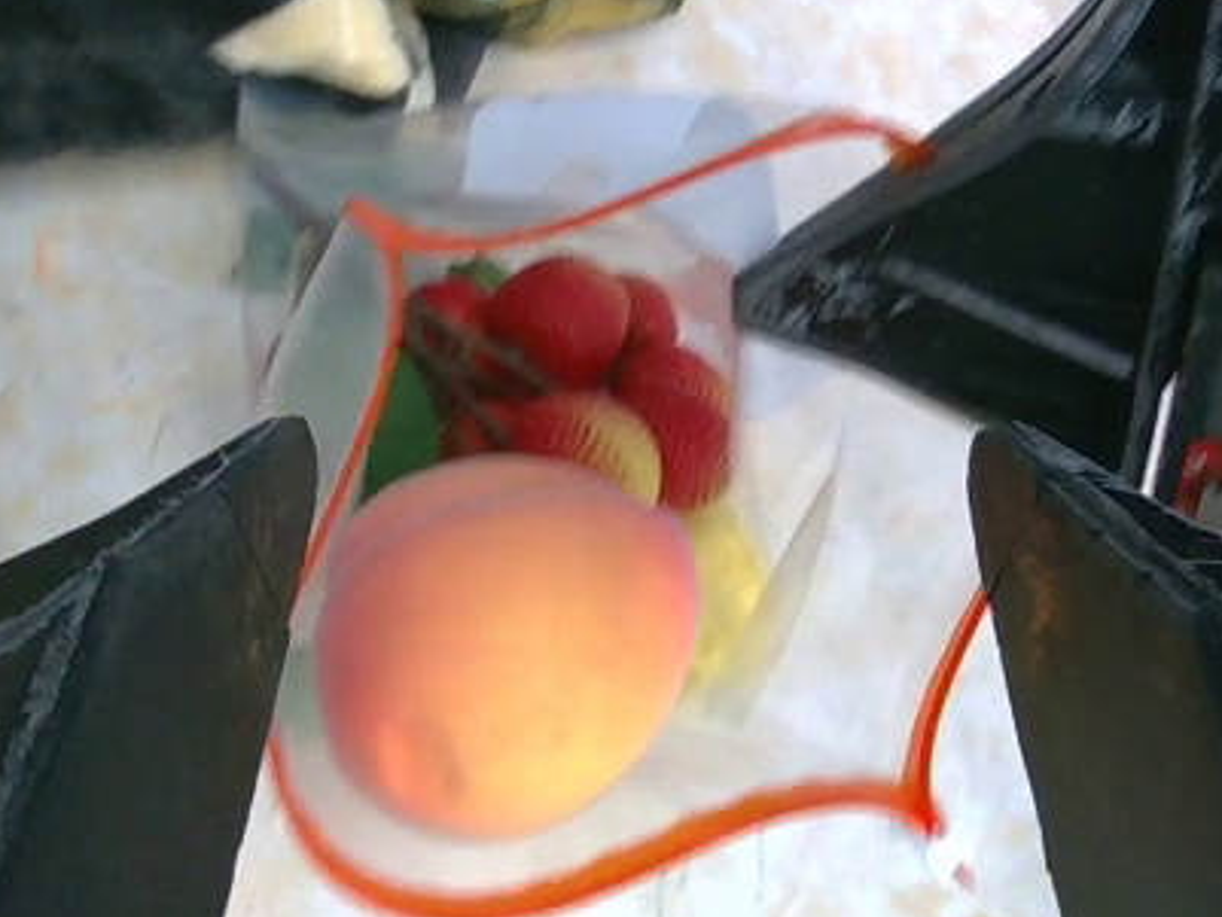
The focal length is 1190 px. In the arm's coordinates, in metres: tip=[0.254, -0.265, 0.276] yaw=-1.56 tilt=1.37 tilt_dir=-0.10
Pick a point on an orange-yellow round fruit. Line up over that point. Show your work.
Orange-yellow round fruit: at (504, 647)
Spot straight below the gripper: (426, 593)
Gap right in the image ≈ 0.014 m
Gap up in the image ≈ -0.008 m
Image right, in the arm's axes = (cos(yaw), sin(yaw)) = (cos(-1.56), sin(-1.56)) = (0.011, -1.000)
Image up, in the arm's axes = (-sin(yaw), cos(yaw)) = (1.000, 0.011)
Move = gap right × image right + gap up × image up = 0.014 × (0.011, -1.000) + (-0.008) × (1.000, 0.011) = (-0.008, -0.014) m
Goal = tip + move = (0.254, -0.265) + (-0.008, -0.014) = (0.246, -0.279) m
Length of the move = √((-0.008)² + (-0.014)²) = 0.016 m
Lined up before moving (within 0.02 m)? 0.016 < 0.02, so yes
